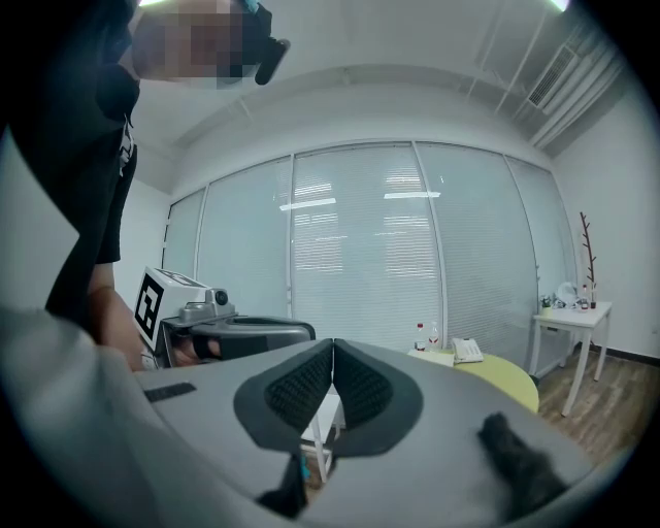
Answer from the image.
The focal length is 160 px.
Q: I'd like the distance from the camera to point (240, 283). Use mm.
A: 1237
Q: What's the distance to the box at (465, 351) from the camera position? Use mm.
A: 681
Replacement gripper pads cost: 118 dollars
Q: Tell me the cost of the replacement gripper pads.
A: 118 dollars
Q: Which has the lower depth value, point (208, 218) or point (367, 290)?
A: point (367, 290)
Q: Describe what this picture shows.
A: A fisheye view past a gripper's closed dark fingers shows a person in a black shirt holding a device with a black-and-white patterned cube, in a room with glass panels, blinds and small tables.
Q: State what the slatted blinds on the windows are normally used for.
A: They are used to block or control light and give privacy.
